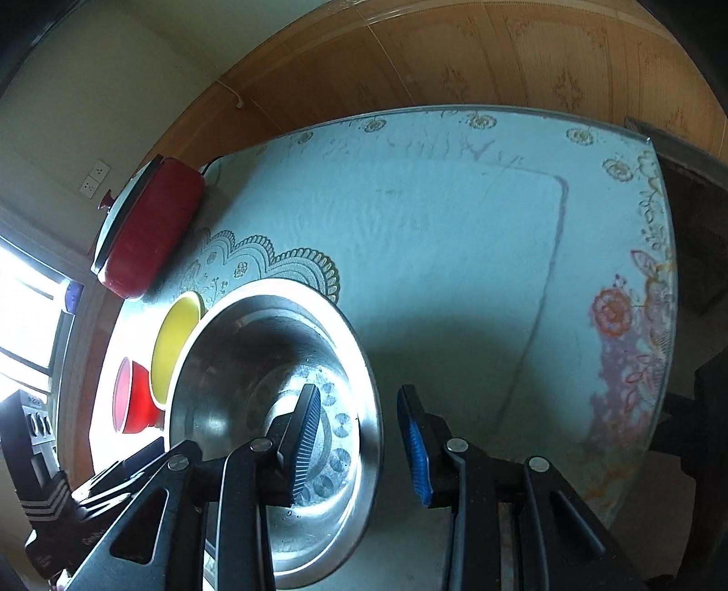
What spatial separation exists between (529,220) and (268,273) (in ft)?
0.687

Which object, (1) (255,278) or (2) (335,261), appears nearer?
(2) (335,261)

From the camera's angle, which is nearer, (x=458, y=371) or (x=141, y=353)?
(x=458, y=371)

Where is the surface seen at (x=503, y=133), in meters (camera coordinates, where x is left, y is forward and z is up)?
(-0.119, 0.169, 0.147)

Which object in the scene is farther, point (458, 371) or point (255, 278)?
point (255, 278)

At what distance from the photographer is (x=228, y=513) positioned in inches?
1.82

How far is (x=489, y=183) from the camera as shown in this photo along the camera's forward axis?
160 mm

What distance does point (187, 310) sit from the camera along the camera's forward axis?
9.36 inches

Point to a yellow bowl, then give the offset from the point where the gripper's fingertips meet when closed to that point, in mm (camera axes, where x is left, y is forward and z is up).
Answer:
[175,336], offset (186, 111, 14)

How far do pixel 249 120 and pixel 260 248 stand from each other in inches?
54.13

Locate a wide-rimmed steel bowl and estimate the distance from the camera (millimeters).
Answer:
[255, 363], 167 millimeters

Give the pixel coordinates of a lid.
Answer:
[124,203]

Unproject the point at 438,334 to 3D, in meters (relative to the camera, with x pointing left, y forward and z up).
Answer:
(-0.043, 0.143, -0.011)

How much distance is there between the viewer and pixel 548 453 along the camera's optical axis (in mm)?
93

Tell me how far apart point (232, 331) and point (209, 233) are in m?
0.292

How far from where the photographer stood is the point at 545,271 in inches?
4.84

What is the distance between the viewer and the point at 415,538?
0.104 metres

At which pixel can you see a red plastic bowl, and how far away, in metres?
(133, 400), 0.227 metres

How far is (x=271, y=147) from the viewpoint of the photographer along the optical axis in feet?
1.282

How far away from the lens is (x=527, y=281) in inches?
4.99

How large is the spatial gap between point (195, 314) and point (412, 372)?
0.207 metres
